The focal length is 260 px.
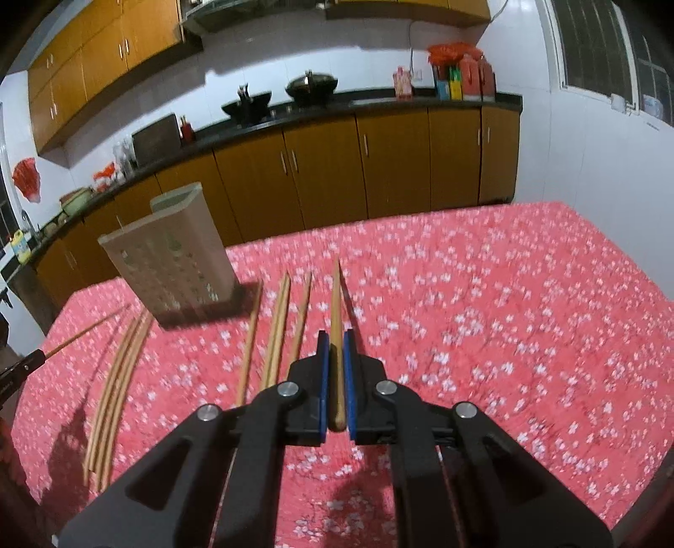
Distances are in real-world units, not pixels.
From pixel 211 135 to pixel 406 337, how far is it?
1784 millimetres

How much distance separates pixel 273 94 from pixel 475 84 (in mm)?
1386

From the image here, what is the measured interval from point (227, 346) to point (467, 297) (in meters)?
0.260

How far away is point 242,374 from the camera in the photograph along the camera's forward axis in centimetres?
21.6

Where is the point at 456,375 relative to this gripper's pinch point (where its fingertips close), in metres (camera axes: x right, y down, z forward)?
(0.098, 0.046, 0.058)

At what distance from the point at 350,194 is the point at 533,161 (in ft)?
4.216

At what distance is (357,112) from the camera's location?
3.718ft

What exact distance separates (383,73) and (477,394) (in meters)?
2.007

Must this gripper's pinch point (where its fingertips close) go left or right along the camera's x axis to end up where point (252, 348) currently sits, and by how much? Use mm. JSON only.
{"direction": "left", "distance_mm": 84}

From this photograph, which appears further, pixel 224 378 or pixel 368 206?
pixel 368 206

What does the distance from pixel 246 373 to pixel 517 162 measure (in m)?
2.010

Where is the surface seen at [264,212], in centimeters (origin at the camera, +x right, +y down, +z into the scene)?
(-40.4, -35.1, 139.1)

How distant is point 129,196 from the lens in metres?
1.131

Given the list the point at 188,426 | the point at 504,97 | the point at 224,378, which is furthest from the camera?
the point at 504,97

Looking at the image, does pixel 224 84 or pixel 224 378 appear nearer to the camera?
pixel 224 378

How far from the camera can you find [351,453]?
0.153 m

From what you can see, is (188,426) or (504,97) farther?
(504,97)

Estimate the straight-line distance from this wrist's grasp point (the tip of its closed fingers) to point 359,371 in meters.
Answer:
0.045

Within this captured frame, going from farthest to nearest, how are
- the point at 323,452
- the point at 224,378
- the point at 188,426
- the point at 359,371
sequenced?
1. the point at 224,378
2. the point at 323,452
3. the point at 359,371
4. the point at 188,426

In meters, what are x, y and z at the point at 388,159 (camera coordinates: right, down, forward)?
(0.289, -0.639, 1.310)

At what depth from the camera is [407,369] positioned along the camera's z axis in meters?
0.201

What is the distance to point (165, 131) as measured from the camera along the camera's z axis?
1372 millimetres

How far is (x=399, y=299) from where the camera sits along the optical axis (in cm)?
26.8

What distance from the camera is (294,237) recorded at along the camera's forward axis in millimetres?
400

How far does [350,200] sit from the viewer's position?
1435mm

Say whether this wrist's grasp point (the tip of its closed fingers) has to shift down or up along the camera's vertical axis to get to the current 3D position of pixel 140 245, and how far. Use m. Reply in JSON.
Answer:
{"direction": "up", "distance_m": 0.067}

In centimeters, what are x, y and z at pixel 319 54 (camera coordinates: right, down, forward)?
(-11.7, -151.5, 129.4)
